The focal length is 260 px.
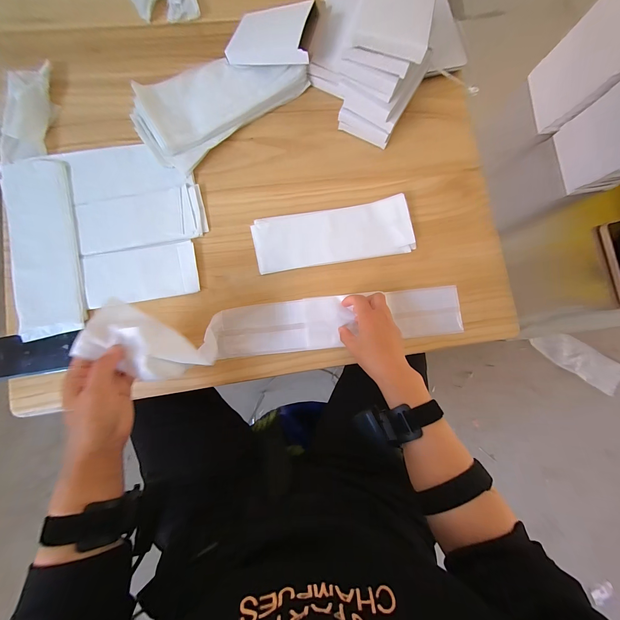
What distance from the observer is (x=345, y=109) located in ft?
1.354

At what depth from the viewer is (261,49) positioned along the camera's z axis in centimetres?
41.5

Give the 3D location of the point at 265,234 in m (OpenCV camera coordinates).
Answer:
(-0.069, -0.118, 0.415)

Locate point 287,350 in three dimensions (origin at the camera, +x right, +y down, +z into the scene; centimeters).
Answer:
(-3.4, 6.3, 41.0)

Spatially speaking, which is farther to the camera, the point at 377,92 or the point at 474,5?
the point at 474,5

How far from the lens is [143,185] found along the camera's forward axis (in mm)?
420

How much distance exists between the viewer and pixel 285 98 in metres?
0.439

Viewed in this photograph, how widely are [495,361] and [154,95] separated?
1.157m

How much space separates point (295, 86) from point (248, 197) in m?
0.194

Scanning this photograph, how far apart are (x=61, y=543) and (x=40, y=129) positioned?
0.561 m

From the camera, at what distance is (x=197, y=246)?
413 mm

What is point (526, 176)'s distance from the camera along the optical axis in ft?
1.910

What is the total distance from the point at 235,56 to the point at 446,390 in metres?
1.038

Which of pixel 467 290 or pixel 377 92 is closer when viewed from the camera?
pixel 377 92

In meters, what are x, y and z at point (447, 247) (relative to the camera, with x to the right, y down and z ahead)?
(0.223, -0.102, 0.429)

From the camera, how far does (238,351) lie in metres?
0.404

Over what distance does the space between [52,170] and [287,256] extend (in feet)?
1.267

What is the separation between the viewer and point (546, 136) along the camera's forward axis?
0.535 m

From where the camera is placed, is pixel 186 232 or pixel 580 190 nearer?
pixel 186 232

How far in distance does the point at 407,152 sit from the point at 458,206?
4.96 inches

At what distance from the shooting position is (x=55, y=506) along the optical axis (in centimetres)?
24.0

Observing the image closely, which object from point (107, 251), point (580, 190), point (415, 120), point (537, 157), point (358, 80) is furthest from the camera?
point (537, 157)

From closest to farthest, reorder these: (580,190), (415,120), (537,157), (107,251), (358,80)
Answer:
(358,80) → (107,251) → (415,120) → (580,190) → (537,157)
